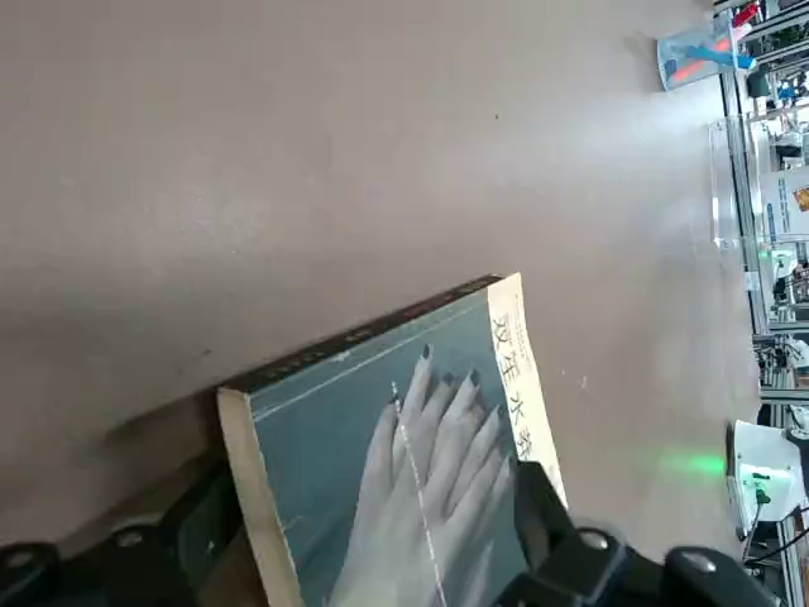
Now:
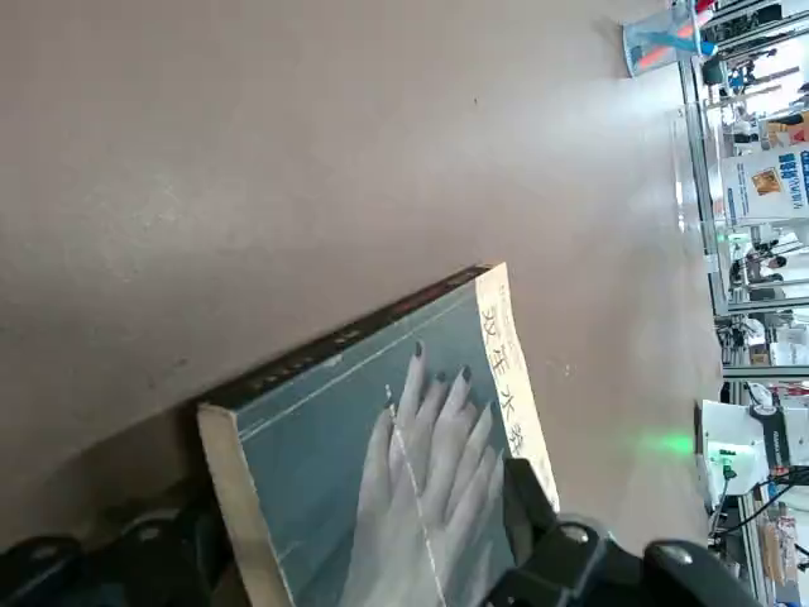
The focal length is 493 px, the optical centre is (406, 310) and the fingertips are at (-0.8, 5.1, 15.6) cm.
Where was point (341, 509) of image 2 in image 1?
[343, 493]
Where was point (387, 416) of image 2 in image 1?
[392, 411]
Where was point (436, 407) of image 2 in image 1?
[442, 407]
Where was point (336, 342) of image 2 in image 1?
[347, 339]
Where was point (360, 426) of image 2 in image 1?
[366, 417]
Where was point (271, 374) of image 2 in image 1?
[284, 366]
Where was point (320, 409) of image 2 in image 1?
[328, 398]
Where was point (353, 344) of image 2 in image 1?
[362, 342]
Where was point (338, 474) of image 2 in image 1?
[341, 461]
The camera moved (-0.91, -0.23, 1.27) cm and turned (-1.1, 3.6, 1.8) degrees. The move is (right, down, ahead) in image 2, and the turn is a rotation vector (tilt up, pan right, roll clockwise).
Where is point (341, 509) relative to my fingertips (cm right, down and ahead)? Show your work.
Same point in image 1: (343, 493)
Lens distortion: small
Without the rotation = (343, 493) rotated by (1.1, -3.6, -1.8) degrees = (317, 486)
Shift in x = 317 − 341 = -24 px
Pixels from centre = 317 − 406 = -89 px
Depth = (focal length × move right − pixels from centre × move ahead) / shift = (493 × (-0.91) − (-89) × 1.27) / (-24) = (-448.63 − (-113.03)) / (-24) = -335.6 / (-24) = 14.0 cm
Right of the camera = (x − centre x) × depth / focal length = (341 − 406) × 14.0 / 493 = -1.8 cm
Down from the camera = (y − centre y) × depth / focal length = (509 − 310) × 14.0 / 493 = 5.7 cm
Offset = (right, down, depth) − fingertips = (-1.8, 5.7, 14.0) − (-0.8, 5.1, 15.6) = (-1.0, 0.6, -1.6) cm
Would closing now pinch that exact spot? yes
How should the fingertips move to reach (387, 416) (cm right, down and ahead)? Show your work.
Same point in image 1: (392, 411)
Lens distortion: small
Without the rotation = (392, 411) rotated by (1.1, -3.6, -1.8) degrees = (364, 402)
Shift in x = 364 − 387 = -23 px
Pixels from centre = 364 − 406 = -42 px
Depth = (focal length × move right − pixels from centre × move ahead) / shift = (493 × (-0.91) − (-42) × 1.27) / (-23) = (-448.63 − (-53.34)) / (-23) = -395.29 / (-23) = 17.2 cm
Right of the camera = (x − centre x) × depth / focal length = (387 − 406) × 17.2 / 493 = -0.7 cm
Down from the camera = (y − centre y) × depth / focal length = (416 − 310) × 17.2 / 493 = 3.7 cm
Offset = (right, down, depth) − fingertips = (-0.7, 3.7, 17.2) − (-0.8, 5.1, 15.6) = (0.1, -1.4, 1.6) cm
Would closing now pinch that exact spot? no
